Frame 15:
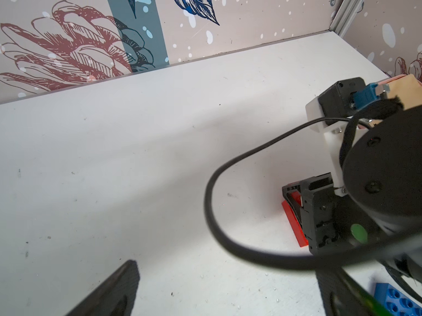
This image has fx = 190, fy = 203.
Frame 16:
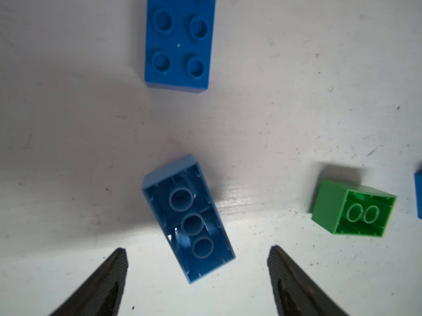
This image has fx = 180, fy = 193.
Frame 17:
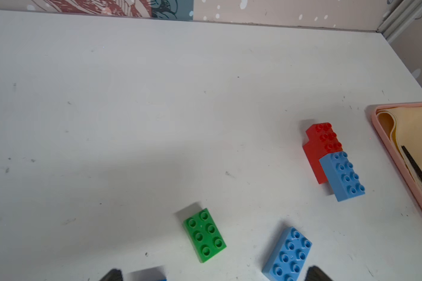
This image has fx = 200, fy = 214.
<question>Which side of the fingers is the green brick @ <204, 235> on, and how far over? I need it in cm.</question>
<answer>left 0.8</answer>
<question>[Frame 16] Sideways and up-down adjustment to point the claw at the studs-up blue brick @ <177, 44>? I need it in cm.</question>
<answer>left 0.8 / up 9.3</answer>
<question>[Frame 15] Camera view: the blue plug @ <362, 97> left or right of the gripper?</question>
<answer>right</answer>
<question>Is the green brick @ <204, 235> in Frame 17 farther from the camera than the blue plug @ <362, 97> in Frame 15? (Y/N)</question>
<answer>Y</answer>
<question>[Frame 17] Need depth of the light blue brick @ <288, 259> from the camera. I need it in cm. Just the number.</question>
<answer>23.4</answer>
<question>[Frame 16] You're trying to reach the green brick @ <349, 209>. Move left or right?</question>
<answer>right</answer>
